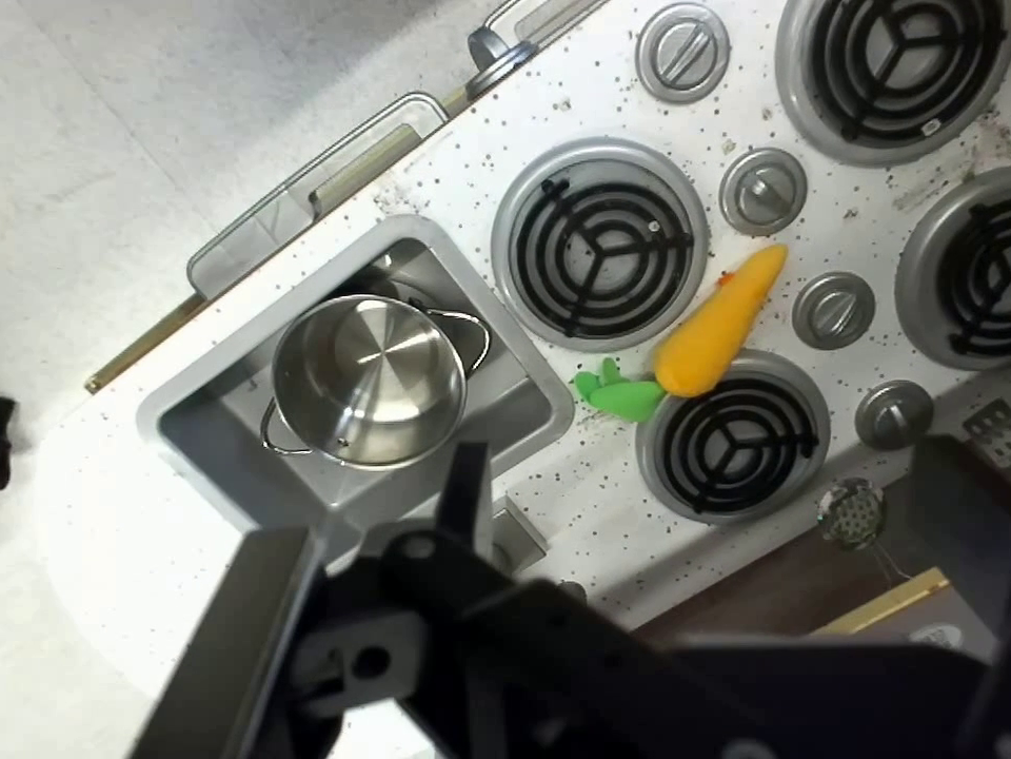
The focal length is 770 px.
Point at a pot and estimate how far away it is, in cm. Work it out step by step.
Location: (372, 381)
Endpoints: (273, 382), (466, 382)
Size in pixels = 466 − 273 = 193 px
True size ≈ 12.8 cm
Distance = focal length × true size / size in pixels = 770 × 12.8 / 193 = 51.1 cm
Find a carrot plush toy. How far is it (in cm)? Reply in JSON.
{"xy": [715, 332], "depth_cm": 47.9}
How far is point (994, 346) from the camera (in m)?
0.494
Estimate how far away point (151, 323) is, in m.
1.063
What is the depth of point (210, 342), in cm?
49.2
